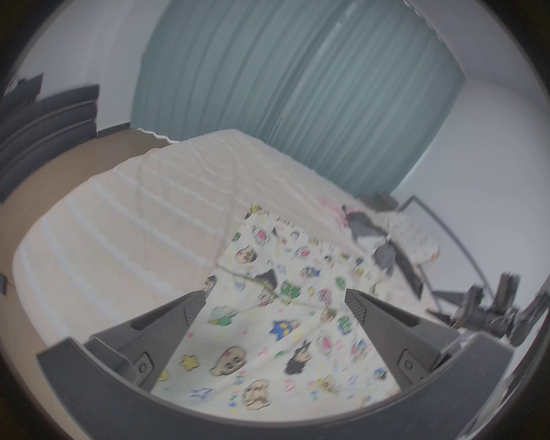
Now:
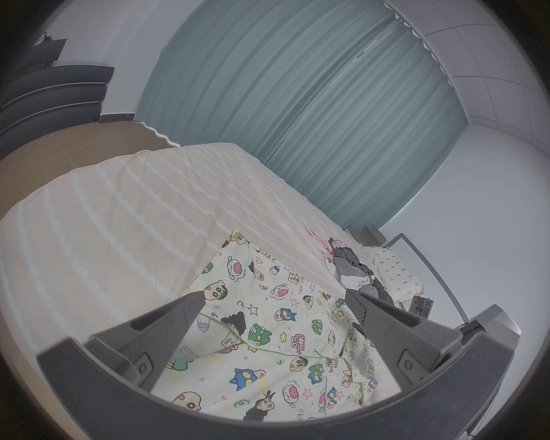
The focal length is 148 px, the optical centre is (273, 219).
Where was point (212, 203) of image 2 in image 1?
[228, 184]
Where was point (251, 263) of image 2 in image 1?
[273, 229]
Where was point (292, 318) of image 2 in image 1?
[317, 275]
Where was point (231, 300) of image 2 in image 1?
[261, 261]
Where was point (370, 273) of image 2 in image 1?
[386, 233]
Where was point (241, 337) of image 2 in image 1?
[274, 292]
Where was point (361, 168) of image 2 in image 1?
[365, 134]
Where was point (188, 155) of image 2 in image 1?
[195, 145]
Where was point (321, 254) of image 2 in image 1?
[336, 220]
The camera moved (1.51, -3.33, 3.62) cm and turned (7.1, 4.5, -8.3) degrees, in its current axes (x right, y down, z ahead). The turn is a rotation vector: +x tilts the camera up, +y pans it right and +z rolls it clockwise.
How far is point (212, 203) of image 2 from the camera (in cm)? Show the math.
In image 1: (228, 184)
Lens distortion: small
Without the rotation = (228, 184) rotated by (-7.1, -4.5, 8.3) degrees = (221, 195)
Disparity in x = 221 - 212 = 9 px, too small to triangulate
Estimated depth: about 43.5 cm
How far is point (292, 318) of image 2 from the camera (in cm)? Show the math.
In image 1: (317, 275)
Lens distortion: too large to triangulate
Estimated depth: about 30.8 cm
